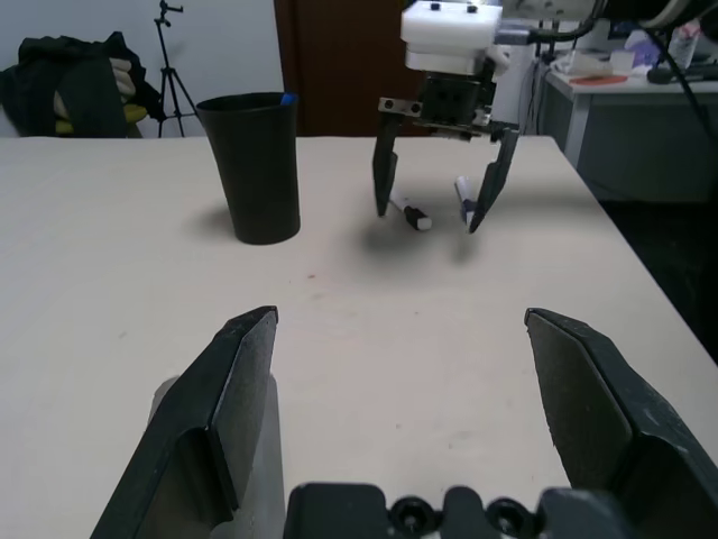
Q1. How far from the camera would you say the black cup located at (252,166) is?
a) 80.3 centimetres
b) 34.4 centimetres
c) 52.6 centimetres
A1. b)

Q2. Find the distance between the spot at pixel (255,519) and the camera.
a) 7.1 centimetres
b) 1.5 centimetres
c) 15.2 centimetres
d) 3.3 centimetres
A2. c)

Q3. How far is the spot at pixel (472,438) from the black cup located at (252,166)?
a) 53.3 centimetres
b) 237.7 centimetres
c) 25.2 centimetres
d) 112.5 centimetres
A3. c)

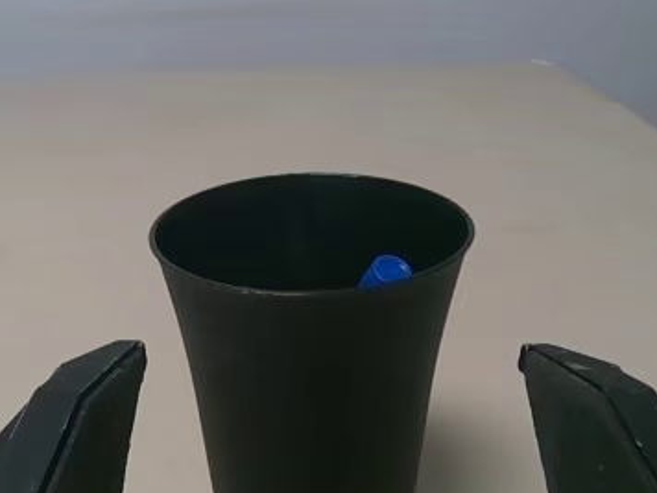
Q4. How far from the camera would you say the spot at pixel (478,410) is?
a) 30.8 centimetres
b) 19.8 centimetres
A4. a)

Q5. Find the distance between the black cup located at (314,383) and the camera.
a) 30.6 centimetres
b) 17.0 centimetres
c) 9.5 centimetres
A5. b)

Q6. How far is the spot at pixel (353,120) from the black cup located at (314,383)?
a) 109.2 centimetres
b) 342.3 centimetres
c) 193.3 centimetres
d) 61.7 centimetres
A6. d)

